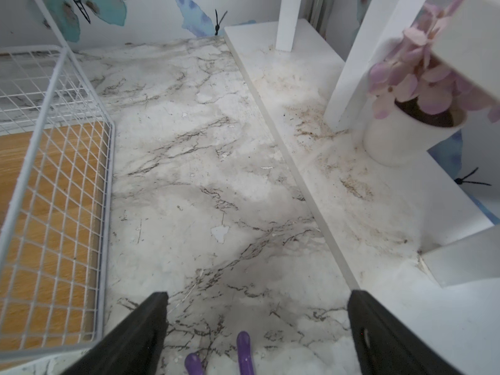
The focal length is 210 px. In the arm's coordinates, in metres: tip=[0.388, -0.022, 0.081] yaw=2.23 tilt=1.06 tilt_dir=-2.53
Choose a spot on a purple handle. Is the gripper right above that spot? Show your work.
Purple handle: at (244, 342)
Going straight down, the gripper lands at: (246, 318)
Gap right in the image ≈ -0.002 m
Gap up in the image ≈ -0.014 m
Image right, in the arm's axes = (cos(yaw), sin(yaw)) = (cos(2.23), sin(2.23)) = (-0.612, 0.790)
Image up, in the arm's axes = (-sin(yaw), cos(yaw)) = (-0.790, -0.612)
Move = gap right × image right + gap up × image up = -0.002 × (-0.612, 0.790) + (-0.014) × (-0.790, -0.612) = (0.012, 0.007) m
New position = tip + move = (0.388, -0.022) + (0.012, 0.007) = (0.400, -0.015) m
Distance to move = √(0.012² + 0.007²) = 0.014 m
Lined up (within 0.02 m)? 0.014 < 0.02, so yes
